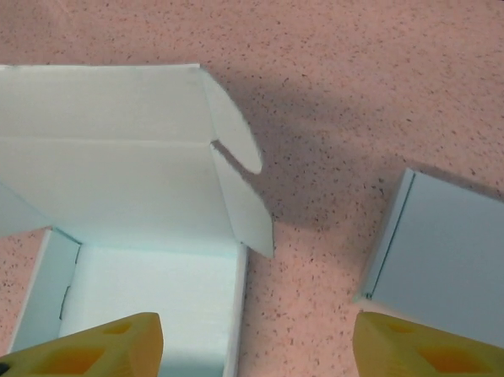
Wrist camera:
Am I supposed to move up or down in my camera frame to point at the paper box seen at <103, 155>?
Answer: Nudge it up.
In gripper-forward terms, how far away is the paper box seen at <103, 155> from the tips? I need it in cm.
Answer: Something like 8.8 cm.
How far sideways must you move the gripper to be aligned with the paper box seen at <103, 155>? I need it in cm.
Answer: Estimate: 7.5 cm to the left.
